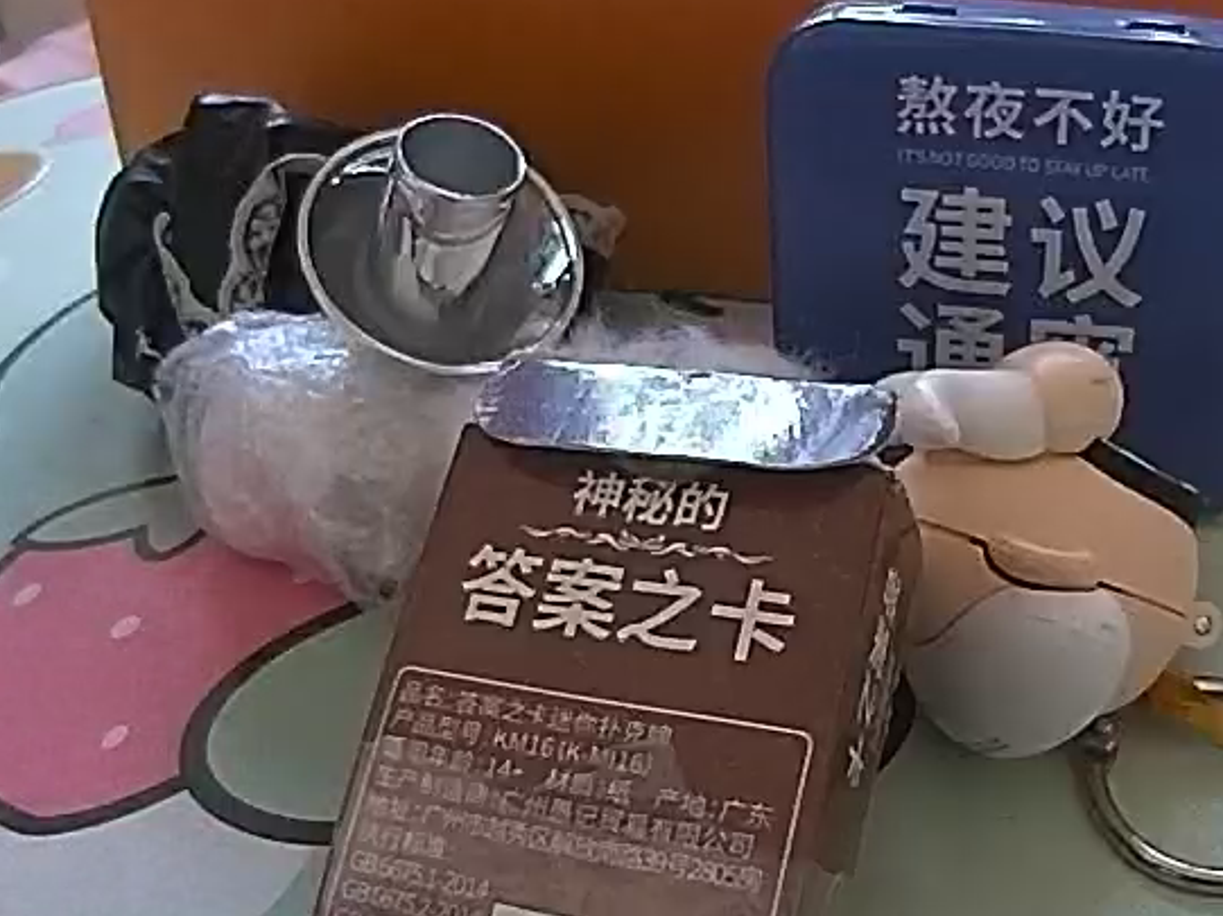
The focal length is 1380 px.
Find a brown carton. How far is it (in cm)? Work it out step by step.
Location: (627, 781)
Edge pixels: (372, 700), (864, 819)
Apparent size = √((864 - 372)² + (819 - 700)²) = 506 px
Real size ≈ 4.5 cm
Depth = focal length · real size / apparent size = 1380 · 4.5 / 506 = 12.3 cm
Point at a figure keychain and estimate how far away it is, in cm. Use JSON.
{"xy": [1056, 577], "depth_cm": 13.7}
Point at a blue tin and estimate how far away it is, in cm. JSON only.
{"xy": [1034, 238], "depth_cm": 17.1}
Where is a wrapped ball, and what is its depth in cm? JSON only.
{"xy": [288, 442], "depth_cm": 16.7}
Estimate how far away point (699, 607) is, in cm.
11.8
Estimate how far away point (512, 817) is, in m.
0.112
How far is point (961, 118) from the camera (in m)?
0.164
